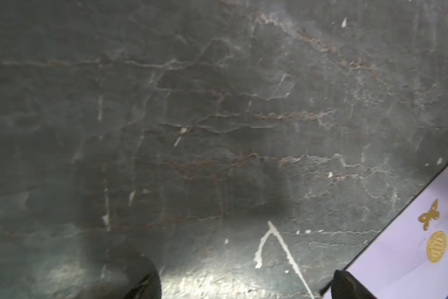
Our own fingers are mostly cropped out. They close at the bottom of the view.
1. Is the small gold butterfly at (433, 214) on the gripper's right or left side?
right
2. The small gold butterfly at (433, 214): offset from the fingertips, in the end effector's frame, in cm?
15.5 centimeters to the right, 2.4 centimeters down and 7.8 centimeters forward
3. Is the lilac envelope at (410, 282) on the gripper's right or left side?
right
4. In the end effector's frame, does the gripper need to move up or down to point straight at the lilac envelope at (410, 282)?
down
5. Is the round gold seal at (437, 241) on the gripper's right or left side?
right
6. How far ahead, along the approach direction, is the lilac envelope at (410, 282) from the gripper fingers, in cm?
around 5.5 centimeters
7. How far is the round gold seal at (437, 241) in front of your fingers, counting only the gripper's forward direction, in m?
around 0.075 meters
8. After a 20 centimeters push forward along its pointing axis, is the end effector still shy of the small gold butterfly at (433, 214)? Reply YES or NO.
NO
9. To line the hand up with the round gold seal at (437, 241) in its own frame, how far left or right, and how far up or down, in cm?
16.6 centimeters to the right and 5.0 centimeters down
